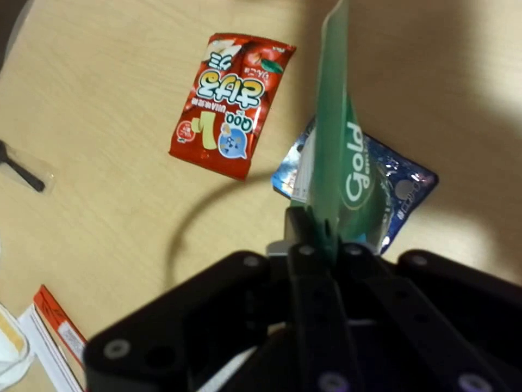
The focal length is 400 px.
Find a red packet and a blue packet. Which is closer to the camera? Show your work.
Red packet: pixel (232, 106), depth ≈ 40.5 cm
Blue packet: pixel (403, 171), depth ≈ 34.2 cm
Depths: 34.2 < 40.5
Closer to the camera: blue packet
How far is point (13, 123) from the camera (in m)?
0.569
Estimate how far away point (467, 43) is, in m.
0.337
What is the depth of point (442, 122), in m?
0.340
